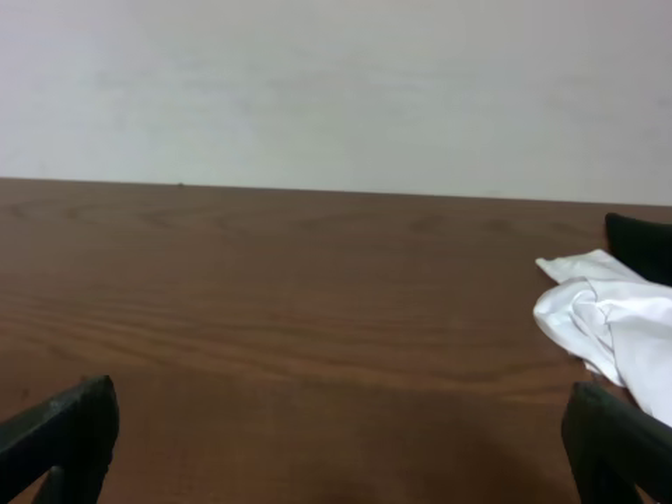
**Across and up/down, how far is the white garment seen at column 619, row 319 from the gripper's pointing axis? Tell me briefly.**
Move the gripper 0.22m to the right and 0.13m down.

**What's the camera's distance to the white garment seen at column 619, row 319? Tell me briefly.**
About 0.35m.

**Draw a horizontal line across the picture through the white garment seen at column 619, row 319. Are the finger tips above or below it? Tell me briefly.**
In the picture, the finger tips are below the white garment seen at column 619, row 319.

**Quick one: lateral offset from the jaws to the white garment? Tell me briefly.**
Looks like 0.22m to the right.

